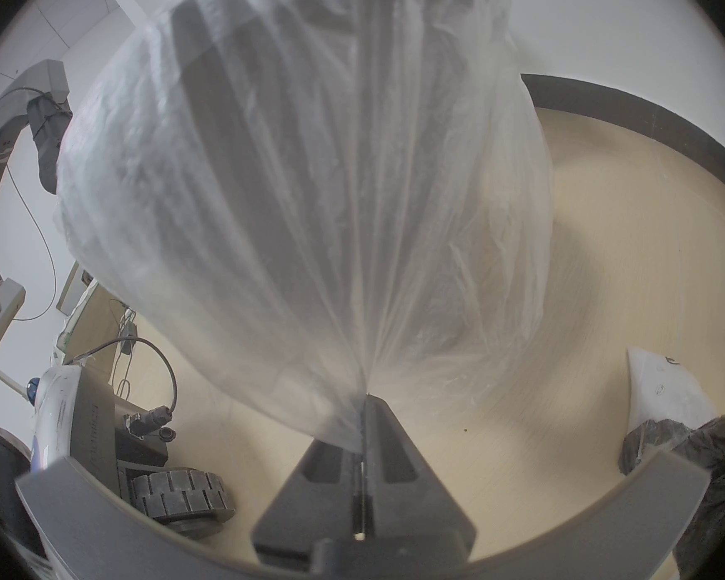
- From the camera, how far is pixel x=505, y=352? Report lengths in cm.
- Looks like 18.1 centimetres.
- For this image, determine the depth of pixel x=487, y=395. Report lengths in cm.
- The depth is 16.7 centimetres.
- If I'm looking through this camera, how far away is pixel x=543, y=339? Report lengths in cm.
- It's 16.7 centimetres away.
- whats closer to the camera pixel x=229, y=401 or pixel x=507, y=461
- Pixel x=507, y=461 is closer.
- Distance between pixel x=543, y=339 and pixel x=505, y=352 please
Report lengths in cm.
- About 4.0 centimetres, straight-line.
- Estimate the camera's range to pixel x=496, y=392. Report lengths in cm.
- Maybe 16.5 centimetres.
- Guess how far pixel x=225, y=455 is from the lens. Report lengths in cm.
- About 22.9 centimetres from the camera.
